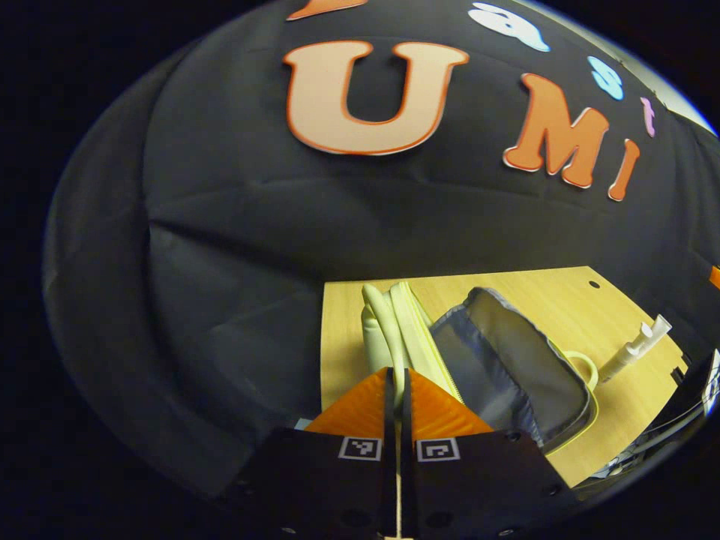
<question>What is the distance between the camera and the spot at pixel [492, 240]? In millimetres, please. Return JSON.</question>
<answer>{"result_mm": 589}</answer>
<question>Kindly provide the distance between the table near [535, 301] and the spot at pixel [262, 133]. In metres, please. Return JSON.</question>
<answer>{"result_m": 0.85}</answer>
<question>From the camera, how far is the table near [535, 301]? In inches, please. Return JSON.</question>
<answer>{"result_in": 22}</answer>
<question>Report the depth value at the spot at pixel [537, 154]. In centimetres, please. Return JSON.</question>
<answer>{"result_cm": 39}</answer>
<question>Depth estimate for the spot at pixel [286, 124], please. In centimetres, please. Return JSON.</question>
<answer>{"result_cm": 36}</answer>
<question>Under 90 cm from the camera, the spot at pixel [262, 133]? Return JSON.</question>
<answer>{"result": true}</answer>
